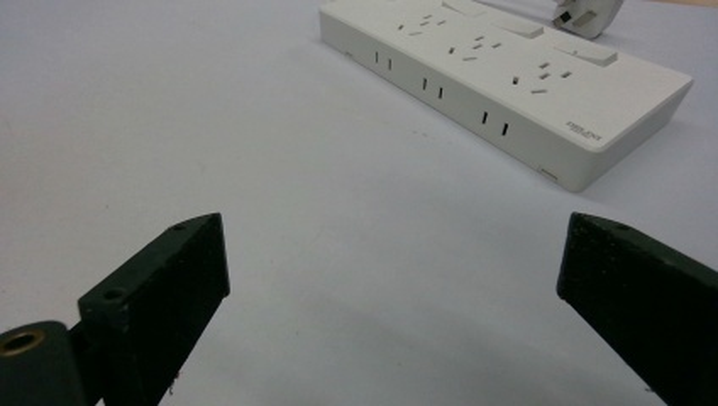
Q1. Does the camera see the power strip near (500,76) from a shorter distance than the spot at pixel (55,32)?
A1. Yes

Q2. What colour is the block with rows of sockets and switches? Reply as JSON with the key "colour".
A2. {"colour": "white"}

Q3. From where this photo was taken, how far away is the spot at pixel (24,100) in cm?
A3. Around 25 cm.

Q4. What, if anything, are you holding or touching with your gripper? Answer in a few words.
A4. Nothing, the jaws are empty

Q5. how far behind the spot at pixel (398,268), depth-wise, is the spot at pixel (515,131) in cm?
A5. That's about 3 cm.

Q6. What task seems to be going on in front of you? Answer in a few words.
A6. Possibly plugging in or unplugging something

